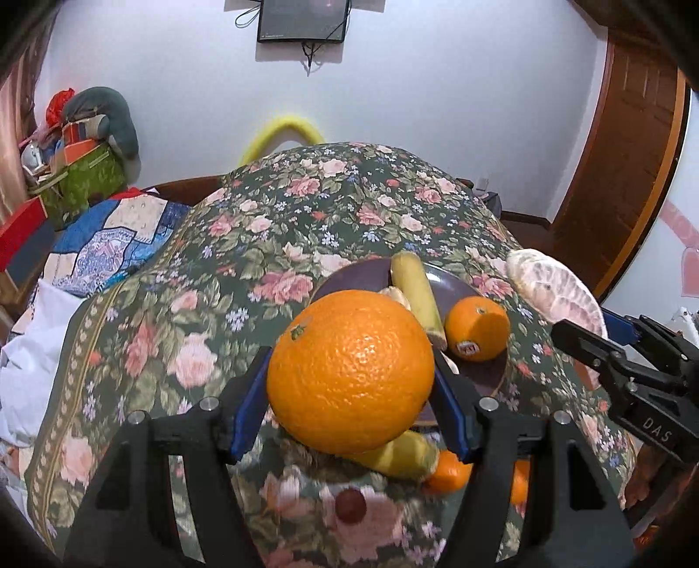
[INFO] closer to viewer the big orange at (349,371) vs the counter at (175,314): big orange
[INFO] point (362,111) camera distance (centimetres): 118
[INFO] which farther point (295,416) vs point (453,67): point (453,67)
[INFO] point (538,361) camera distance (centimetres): 23
